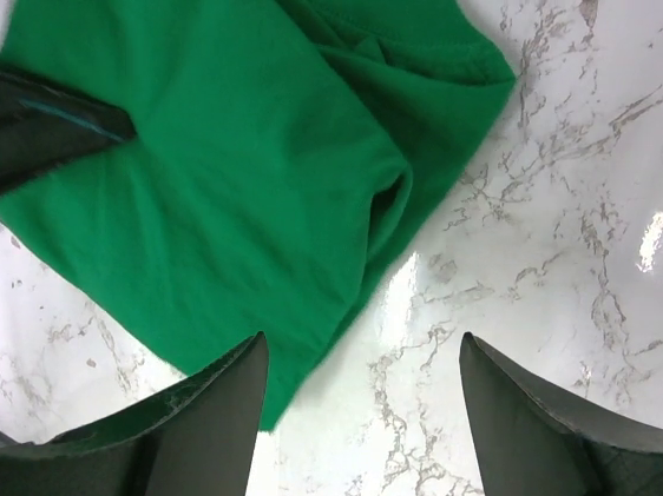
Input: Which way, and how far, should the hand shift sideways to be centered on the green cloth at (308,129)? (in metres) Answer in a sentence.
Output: Measured sideways from the fingers, the position of the green cloth at (308,129) is 0.02 m left.
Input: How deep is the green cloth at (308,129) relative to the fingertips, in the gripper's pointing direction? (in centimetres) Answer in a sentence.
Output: The remaining forward travel before the fingers are even with the green cloth at (308,129) is 7 cm.
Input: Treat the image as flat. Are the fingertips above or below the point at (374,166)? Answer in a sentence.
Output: The fingertips appear below the point at (374,166) in the image.
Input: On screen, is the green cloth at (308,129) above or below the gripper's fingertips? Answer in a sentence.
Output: The green cloth at (308,129) appears above the gripper's fingertips in the image.
